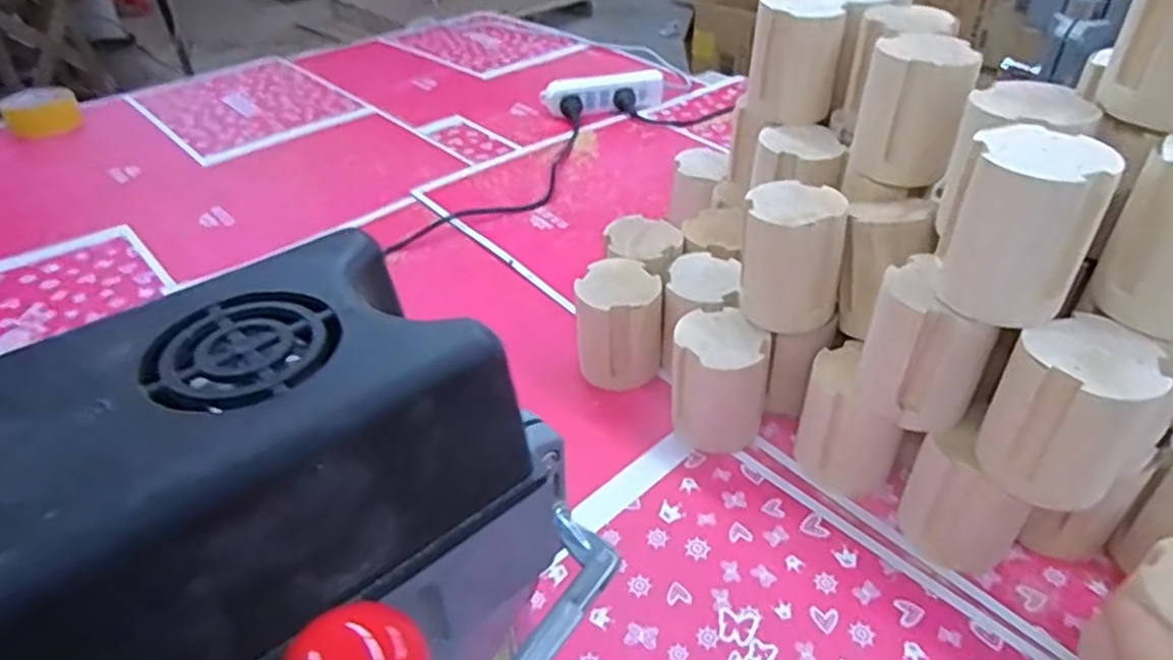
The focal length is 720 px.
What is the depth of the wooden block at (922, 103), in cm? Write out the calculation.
Edge pixels: (931, 33), (894, 189)
Actual size ≈ 12.9 cm
Apparent size = sqrt((931 - 894)^2 + (189 - 33)^2) = 160 px
Distance = focal length * actual size / apparent size = 720 * 12.9 / 160 = 58.0 cm
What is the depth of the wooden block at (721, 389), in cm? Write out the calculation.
Edge pixels: (720, 309), (720, 454)
Actual size ≈ 12.5 cm
Apparent size = 454 - 309 = 145 px
Distance = focal length * actual size / apparent size = 720 * 12.5 / 145 = 62.1 cm
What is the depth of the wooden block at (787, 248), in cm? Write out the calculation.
Edge pixels: (794, 180), (794, 335)
Actual size ≈ 12.5 cm
Apparent size = 335 - 180 = 155 px
Distance = focal length * actual size / apparent size = 720 * 12.5 / 155 = 58.1 cm
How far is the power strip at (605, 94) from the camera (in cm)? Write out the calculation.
Edge pixels: (541, 102), (663, 88)
Actual size ≈ 19.9 cm
Apparent size = sqrt((663 - 541)^2 + (102 - 88)^2) = 123 px
Distance = focal length * actual size / apparent size = 720 * 19.9 / 123 = 116.5 cm
